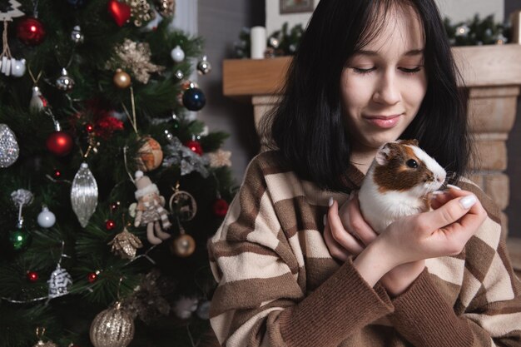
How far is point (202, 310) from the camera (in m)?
1.321
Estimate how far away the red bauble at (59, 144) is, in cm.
96.5
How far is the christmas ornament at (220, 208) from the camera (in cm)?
122.5
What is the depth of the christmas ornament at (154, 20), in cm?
123.6
